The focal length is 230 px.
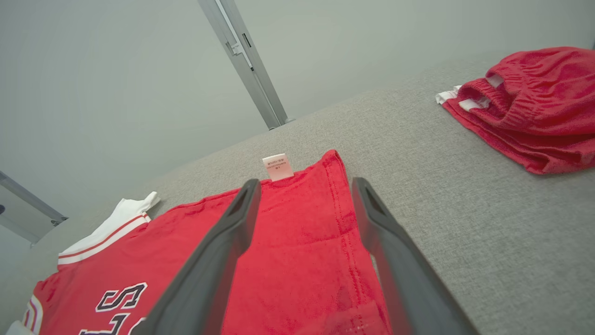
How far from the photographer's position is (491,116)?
0.680ft

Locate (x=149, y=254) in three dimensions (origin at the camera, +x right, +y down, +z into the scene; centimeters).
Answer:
(-16.5, 9.8, 25.2)

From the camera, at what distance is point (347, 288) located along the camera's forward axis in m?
0.152

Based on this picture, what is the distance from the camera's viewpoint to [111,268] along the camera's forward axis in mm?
258

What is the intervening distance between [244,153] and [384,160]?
0.216 meters

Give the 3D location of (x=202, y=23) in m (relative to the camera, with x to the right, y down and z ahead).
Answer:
(-0.193, -0.293, 0.462)

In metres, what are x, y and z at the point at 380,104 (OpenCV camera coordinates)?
(0.118, -0.087, 0.321)

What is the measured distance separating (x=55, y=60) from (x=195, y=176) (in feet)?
1.617

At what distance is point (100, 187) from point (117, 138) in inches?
9.69

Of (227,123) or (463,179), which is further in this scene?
(227,123)

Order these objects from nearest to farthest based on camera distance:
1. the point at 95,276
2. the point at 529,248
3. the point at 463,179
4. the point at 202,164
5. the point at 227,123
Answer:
the point at 529,248 < the point at 463,179 < the point at 95,276 < the point at 202,164 < the point at 227,123

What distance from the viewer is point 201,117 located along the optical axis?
58.8cm

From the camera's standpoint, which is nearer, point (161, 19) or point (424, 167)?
point (424, 167)

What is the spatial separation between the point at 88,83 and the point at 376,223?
732 millimetres

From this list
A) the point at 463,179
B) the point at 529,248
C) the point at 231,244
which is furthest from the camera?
the point at 463,179

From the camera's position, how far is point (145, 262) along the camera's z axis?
0.803 feet

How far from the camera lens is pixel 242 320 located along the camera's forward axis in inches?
6.54

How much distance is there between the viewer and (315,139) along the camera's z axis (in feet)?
1.021

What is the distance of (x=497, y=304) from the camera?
0.125m

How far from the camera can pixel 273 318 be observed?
15.8 centimetres

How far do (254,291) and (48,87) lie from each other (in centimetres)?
74.4

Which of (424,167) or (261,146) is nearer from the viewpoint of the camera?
(424,167)

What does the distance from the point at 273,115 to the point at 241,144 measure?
214mm
